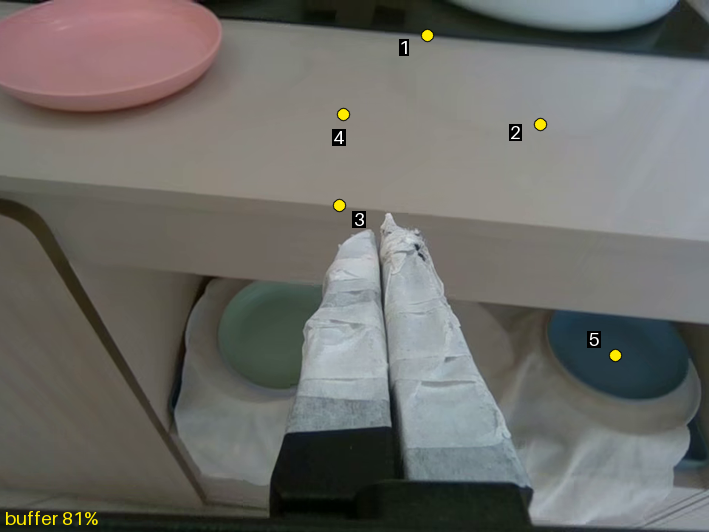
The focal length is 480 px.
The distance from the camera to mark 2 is 39 centimetres.
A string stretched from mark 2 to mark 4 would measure 16 centimetres.
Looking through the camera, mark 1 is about 49 centimetres away.
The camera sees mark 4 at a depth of 38 centimetres.
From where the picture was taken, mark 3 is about 31 centimetres away.
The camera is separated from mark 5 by 75 centimetres.
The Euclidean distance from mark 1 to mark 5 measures 56 centimetres.
